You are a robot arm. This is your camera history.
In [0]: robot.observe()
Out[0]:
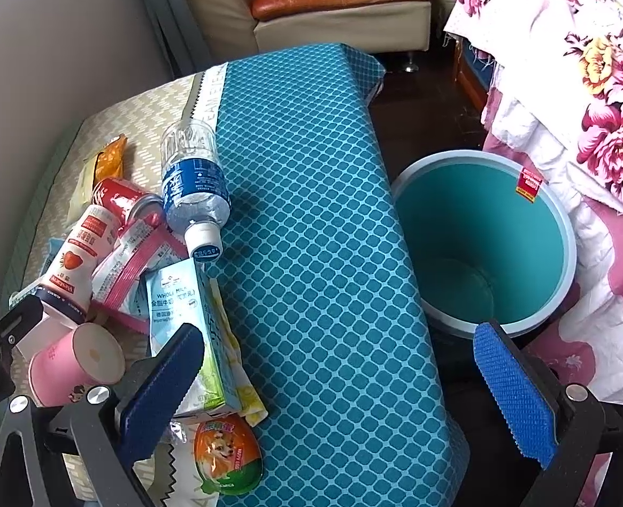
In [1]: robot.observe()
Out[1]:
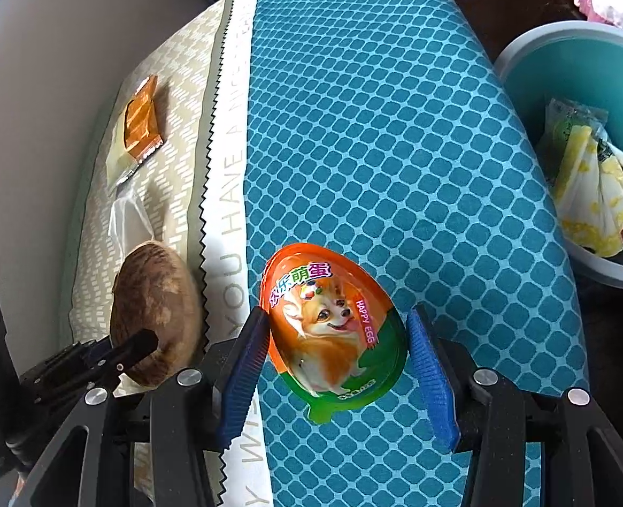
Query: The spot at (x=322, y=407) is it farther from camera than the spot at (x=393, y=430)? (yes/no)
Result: No
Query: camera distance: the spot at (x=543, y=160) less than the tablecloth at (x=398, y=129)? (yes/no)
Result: No
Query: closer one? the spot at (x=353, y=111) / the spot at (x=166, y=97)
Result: The spot at (x=353, y=111)
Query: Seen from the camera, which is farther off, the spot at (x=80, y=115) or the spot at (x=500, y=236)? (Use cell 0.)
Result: The spot at (x=80, y=115)
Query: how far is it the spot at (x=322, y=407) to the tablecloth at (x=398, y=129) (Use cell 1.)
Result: 6.0 inches
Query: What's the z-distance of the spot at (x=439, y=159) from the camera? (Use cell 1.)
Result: 6.4 inches
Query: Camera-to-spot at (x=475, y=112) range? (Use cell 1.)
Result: 6.1 inches
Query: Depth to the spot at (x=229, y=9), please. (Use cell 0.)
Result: 34.2 inches
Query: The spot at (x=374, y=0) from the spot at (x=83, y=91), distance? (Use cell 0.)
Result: 37.2 inches
